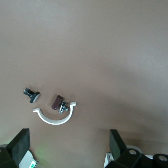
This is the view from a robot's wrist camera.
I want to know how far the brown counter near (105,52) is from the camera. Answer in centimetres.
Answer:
approx. 54.0 centimetres
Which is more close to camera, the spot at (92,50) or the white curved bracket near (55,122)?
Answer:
the spot at (92,50)
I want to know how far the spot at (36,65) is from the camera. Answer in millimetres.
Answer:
approx. 555 millimetres
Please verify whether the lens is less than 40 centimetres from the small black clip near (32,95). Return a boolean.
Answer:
false
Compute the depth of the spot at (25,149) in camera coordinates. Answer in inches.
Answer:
approx. 5.3 inches
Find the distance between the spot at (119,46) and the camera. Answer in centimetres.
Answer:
approx. 53.3 centimetres
